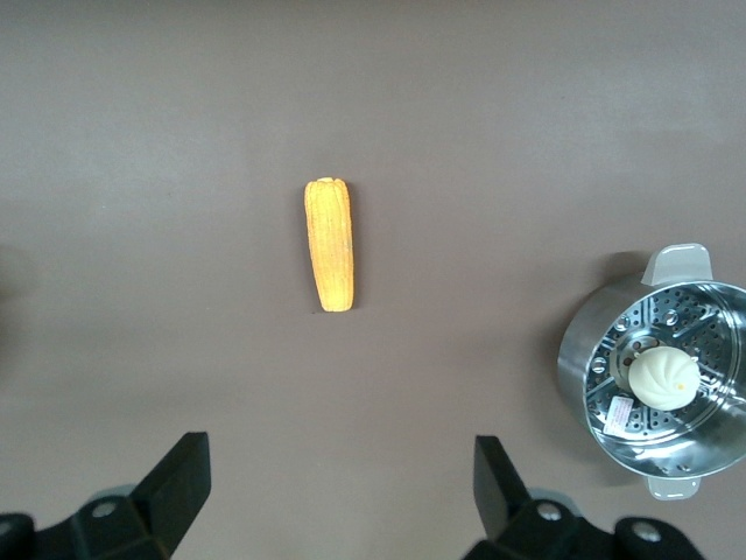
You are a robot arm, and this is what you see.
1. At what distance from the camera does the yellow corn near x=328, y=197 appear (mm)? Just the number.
497
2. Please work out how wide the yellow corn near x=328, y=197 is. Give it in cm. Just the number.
4.9
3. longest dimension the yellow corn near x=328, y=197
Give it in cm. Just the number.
15.4
